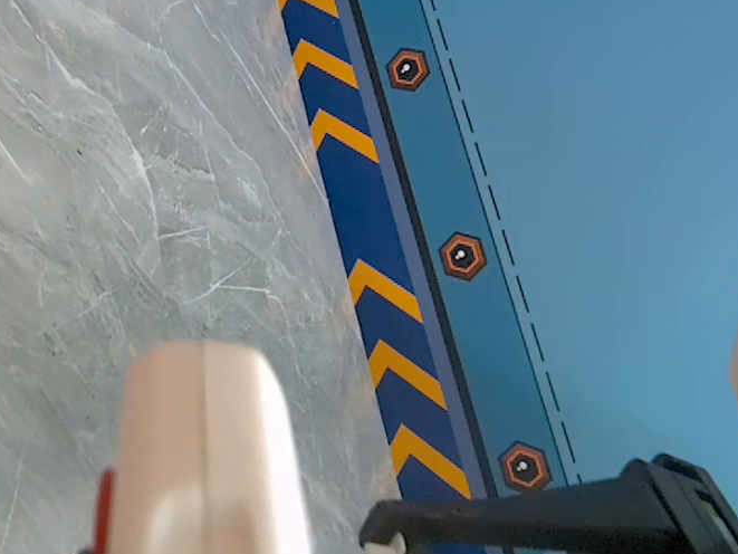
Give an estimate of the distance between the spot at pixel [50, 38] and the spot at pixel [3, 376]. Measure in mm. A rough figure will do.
173
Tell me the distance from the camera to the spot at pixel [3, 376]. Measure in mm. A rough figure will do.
280
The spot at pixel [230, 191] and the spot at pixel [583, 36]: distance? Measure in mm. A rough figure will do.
435
